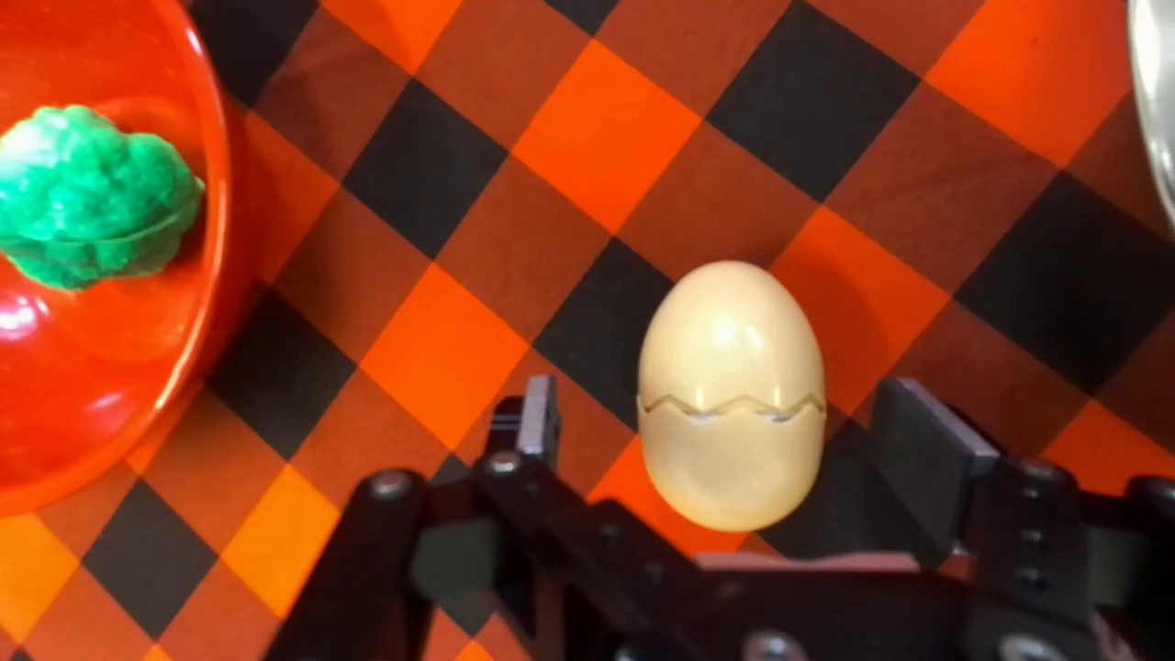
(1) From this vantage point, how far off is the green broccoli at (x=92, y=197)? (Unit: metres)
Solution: Approximately 0.184 m.
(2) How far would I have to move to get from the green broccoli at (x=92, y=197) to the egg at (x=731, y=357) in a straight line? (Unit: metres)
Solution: Estimated: 0.175 m.
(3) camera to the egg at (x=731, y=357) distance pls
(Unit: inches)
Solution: That's 6.0 in.
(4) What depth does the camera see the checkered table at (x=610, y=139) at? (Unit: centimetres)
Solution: I'd estimate 19.9 cm.
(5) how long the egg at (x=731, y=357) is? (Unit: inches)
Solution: About 2.6 in.
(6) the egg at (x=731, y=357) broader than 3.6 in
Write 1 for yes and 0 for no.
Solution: 0
